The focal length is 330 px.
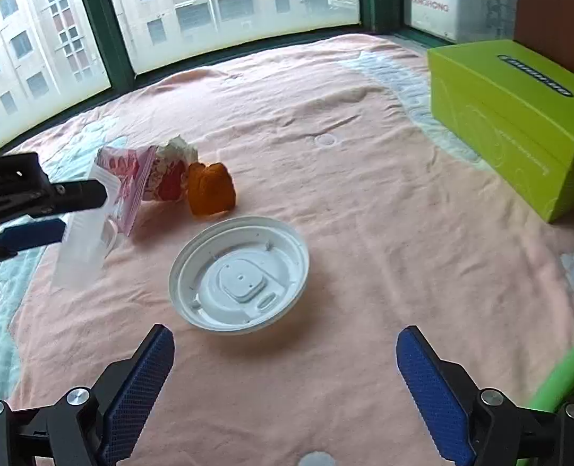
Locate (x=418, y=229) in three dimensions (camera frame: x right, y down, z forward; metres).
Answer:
(0.099, -0.003, 0.233)

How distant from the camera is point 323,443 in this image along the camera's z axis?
0.142 m

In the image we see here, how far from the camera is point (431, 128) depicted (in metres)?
0.332

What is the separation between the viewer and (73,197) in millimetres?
153

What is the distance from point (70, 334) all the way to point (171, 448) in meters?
0.128

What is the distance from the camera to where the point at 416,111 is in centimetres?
36.5

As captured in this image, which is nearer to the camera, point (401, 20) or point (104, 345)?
point (104, 345)

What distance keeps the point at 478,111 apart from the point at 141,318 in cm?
34.4

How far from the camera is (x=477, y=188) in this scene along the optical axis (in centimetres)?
25.6

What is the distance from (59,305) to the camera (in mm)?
229

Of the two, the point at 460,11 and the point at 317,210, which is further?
the point at 460,11

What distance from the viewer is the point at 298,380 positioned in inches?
6.69

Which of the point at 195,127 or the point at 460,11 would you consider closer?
the point at 195,127

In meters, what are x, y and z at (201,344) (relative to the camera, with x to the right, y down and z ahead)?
(-0.054, 0.070, 0.193)

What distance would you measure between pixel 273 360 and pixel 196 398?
5.1 centimetres

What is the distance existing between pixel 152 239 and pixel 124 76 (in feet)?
1.663

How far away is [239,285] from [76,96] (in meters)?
0.664

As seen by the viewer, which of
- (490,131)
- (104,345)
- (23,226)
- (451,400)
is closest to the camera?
(451,400)

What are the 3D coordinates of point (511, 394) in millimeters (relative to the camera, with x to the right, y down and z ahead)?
(128, 90, 137)

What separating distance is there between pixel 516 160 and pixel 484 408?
254mm

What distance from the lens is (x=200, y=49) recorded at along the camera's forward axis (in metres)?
0.627

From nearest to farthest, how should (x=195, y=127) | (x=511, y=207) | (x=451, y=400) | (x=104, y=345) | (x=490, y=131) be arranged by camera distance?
1. (x=451, y=400)
2. (x=104, y=345)
3. (x=511, y=207)
4. (x=490, y=131)
5. (x=195, y=127)

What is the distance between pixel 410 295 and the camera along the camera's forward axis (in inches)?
7.73
